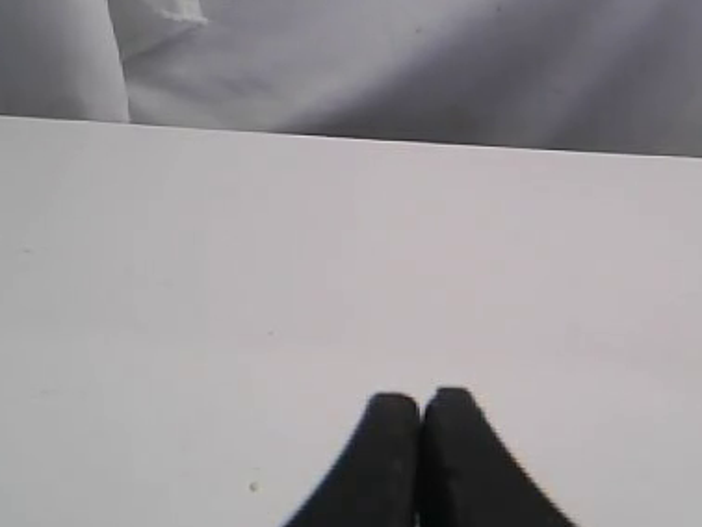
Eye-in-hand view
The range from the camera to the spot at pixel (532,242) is 54.9 cm.
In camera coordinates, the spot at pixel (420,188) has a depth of 61.6 cm.
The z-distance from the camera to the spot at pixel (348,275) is 52.1 cm.
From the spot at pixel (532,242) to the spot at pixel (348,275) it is 11.7 cm.
